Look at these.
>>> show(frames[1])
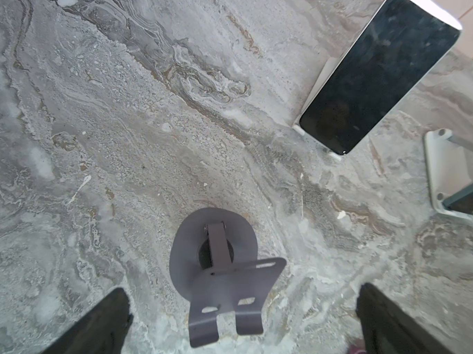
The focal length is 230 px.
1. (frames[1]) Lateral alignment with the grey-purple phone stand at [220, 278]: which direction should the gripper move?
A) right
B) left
B) left
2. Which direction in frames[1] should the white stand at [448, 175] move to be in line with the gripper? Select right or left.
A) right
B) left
B) left
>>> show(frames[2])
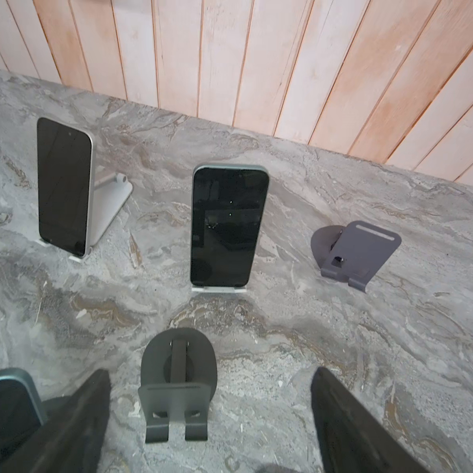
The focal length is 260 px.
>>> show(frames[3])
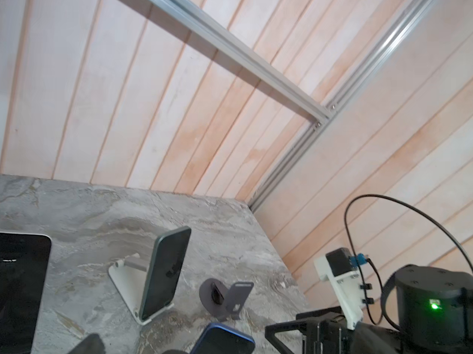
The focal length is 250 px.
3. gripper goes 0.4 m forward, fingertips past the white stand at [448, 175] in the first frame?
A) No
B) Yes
B) Yes
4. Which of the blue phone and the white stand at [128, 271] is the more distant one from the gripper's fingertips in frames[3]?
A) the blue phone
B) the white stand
B) the white stand
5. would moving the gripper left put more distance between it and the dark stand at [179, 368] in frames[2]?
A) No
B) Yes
A) No
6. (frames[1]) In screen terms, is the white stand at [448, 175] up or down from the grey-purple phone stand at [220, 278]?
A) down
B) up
B) up
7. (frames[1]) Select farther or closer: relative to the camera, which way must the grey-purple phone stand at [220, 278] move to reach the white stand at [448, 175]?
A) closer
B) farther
B) farther
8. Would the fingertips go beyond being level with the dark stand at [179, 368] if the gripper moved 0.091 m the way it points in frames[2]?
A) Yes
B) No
B) No
